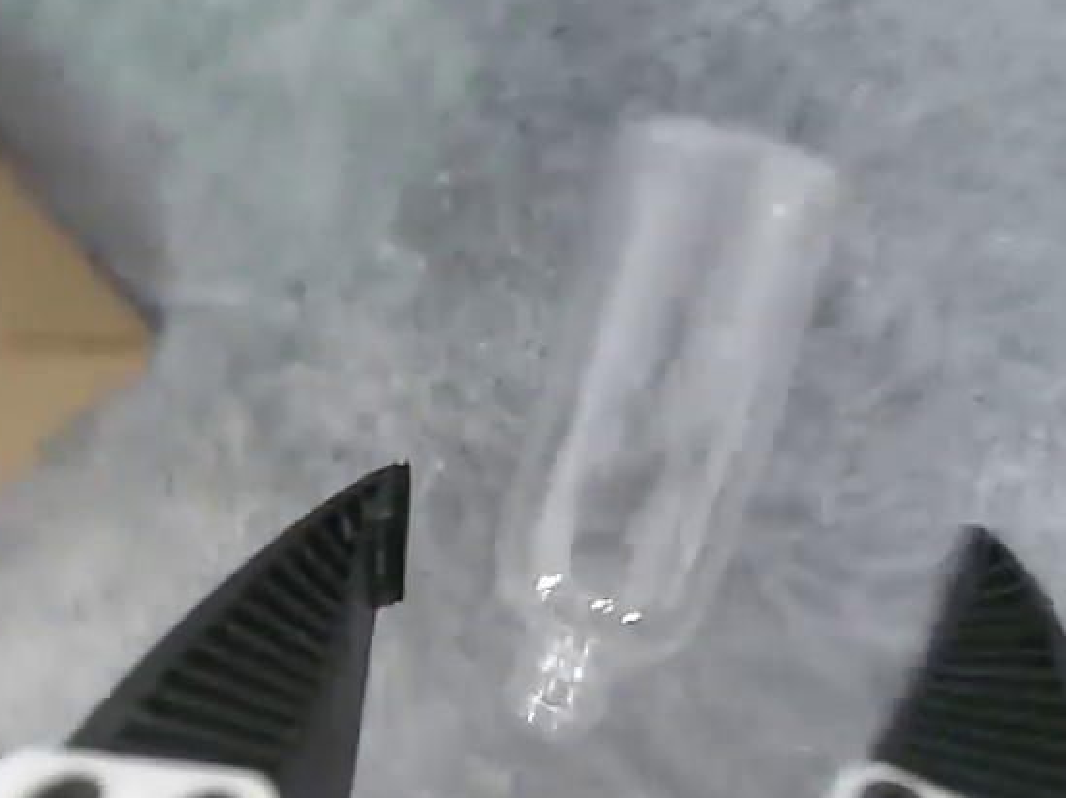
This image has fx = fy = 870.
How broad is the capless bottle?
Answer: 4.7 centimeters
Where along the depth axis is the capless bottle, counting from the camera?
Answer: 18.2 centimeters
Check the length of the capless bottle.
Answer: 13.3 centimeters
